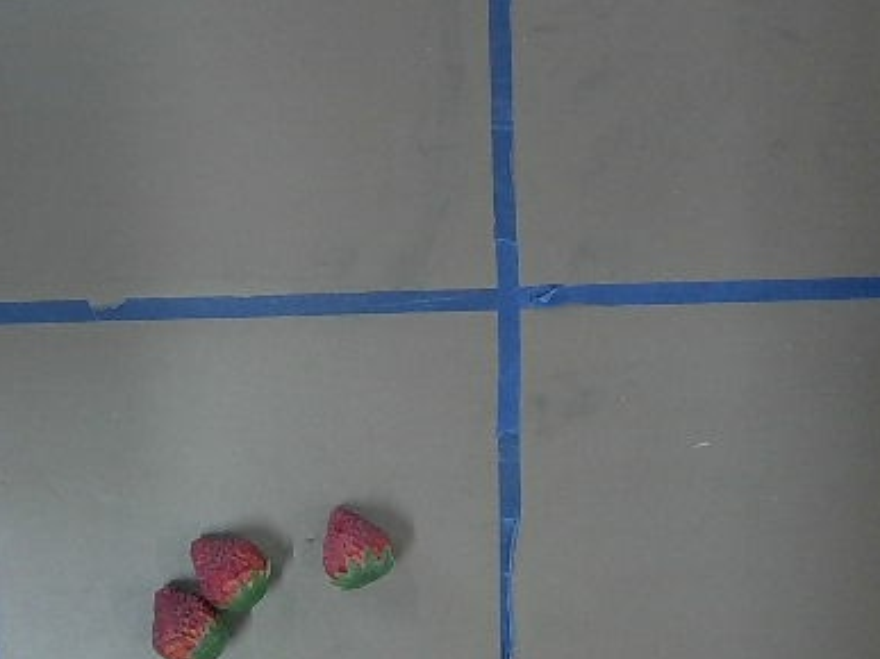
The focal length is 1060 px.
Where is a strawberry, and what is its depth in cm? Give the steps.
Pixel: (358, 546)
Opposite edges: (359, 514), (359, 585)
Apparent span = 585 - 514 = 71 px
Actual span: about 3.1 cm
Depth = focal length * actual span / apparent span = 1060 * 3.1 / 71 = 46.3 cm
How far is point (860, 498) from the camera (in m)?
0.491
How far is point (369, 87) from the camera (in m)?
0.472
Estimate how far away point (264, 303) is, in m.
0.480
